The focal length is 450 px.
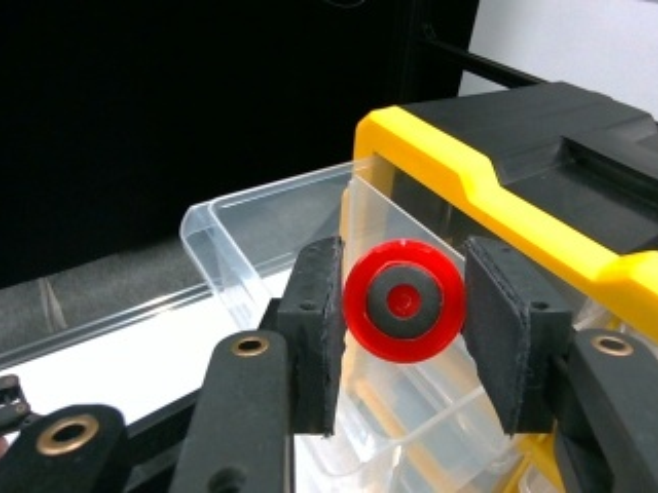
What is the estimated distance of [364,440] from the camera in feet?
0.329

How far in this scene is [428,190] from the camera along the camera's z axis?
0.685 feet

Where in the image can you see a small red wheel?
[404, 300]

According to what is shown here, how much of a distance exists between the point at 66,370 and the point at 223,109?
1.113 meters

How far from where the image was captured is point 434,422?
100 millimetres

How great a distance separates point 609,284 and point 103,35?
51.84 inches

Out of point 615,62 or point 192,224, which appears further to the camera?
point 615,62

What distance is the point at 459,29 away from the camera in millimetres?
1328

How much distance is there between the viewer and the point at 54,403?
0.435 m

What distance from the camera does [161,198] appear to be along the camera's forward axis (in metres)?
1.507

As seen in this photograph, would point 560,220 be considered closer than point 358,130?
Yes

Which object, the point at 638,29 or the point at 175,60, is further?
the point at 175,60

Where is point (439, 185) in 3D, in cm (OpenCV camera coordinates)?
(4.4, -2.4, 17.6)

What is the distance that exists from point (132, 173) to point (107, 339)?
102.8 cm

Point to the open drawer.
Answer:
(241, 233)

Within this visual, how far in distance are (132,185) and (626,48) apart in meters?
1.456

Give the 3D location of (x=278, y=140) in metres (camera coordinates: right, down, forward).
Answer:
(-0.175, -0.375, 1.601)

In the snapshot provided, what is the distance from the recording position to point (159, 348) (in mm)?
489

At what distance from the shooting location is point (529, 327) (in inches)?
2.81
